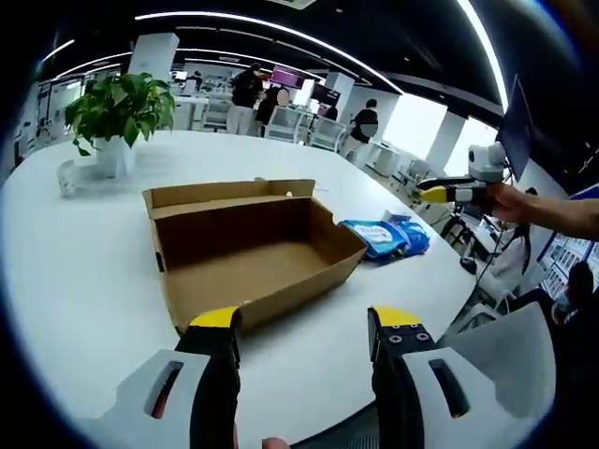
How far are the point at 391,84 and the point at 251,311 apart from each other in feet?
20.227

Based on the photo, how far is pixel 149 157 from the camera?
0.489m

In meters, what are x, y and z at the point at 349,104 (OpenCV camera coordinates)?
(1.495, -4.169, 5.932)

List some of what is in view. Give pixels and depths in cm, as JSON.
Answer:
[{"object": "open shoe box", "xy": [249, 246], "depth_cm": 34.4}]

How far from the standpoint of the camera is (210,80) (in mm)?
4349

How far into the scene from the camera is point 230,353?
0.067m

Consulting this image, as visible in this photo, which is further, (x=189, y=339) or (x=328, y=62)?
(x=328, y=62)

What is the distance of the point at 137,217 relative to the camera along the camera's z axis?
289 millimetres

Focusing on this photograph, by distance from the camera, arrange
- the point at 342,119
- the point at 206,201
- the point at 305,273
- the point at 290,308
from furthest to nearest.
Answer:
the point at 342,119, the point at 206,201, the point at 305,273, the point at 290,308

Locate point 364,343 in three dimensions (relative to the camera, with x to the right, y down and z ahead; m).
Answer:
(0.088, 0.185, 0.251)

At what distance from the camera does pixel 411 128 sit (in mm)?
4426

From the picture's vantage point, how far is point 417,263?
19.02 inches

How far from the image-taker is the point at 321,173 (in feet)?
2.701

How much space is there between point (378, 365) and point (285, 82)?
363.8 cm

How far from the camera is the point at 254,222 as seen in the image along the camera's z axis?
1.070ft

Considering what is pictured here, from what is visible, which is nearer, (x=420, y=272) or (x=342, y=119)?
(x=420, y=272)

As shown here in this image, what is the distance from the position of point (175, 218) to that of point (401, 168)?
5.258 metres

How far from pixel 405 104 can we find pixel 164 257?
6288 millimetres
